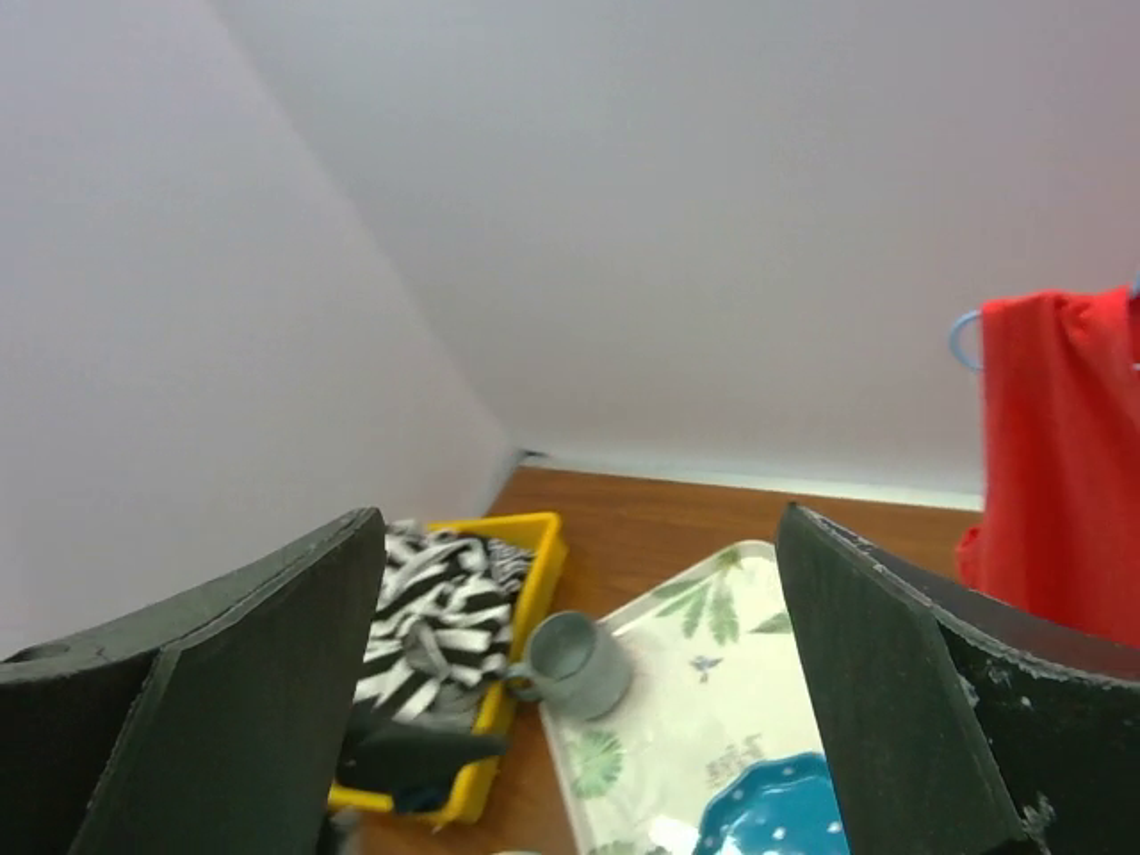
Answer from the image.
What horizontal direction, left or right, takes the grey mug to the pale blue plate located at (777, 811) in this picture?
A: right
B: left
A: right
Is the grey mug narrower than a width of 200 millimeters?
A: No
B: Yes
B: Yes
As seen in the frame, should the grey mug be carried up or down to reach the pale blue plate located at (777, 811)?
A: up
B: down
B: down
